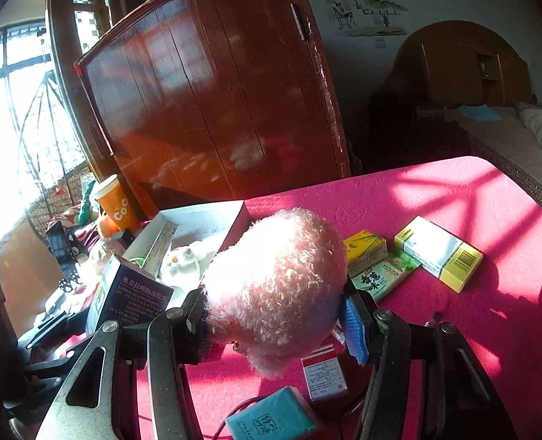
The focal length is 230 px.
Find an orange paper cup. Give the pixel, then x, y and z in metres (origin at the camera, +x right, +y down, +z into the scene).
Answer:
[114,203], at (-0.394, -0.039, 0.474)

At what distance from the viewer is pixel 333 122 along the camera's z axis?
39.1 cm

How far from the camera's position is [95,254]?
1.278ft

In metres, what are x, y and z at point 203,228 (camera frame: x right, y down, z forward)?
(-0.143, 0.018, 0.471)

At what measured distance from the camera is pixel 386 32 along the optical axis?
3.542ft

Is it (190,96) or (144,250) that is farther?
(144,250)

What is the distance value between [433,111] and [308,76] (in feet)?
3.968

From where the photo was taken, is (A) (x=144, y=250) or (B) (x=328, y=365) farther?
(A) (x=144, y=250)

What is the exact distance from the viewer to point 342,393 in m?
0.143

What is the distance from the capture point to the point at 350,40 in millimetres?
1177

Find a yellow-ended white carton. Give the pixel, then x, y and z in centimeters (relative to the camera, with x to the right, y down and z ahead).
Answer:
(438, 252), at (19.8, 4.1, 21.6)

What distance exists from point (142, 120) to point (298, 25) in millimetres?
380

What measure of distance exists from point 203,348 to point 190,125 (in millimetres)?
450

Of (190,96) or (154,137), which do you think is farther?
(154,137)

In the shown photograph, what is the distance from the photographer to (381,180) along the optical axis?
1.331 feet

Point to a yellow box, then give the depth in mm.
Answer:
(364, 245), 252 mm

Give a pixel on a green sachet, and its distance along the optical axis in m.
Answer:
(383,275), 0.239 m

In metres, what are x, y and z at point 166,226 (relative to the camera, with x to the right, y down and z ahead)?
(-0.218, 0.014, 0.439)

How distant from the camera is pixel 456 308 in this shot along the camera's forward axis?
173 millimetres

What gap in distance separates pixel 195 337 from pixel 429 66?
1862 millimetres

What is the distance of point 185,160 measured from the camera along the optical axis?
18.74 inches

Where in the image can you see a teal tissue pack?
(272, 421)

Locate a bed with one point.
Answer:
(522,132)
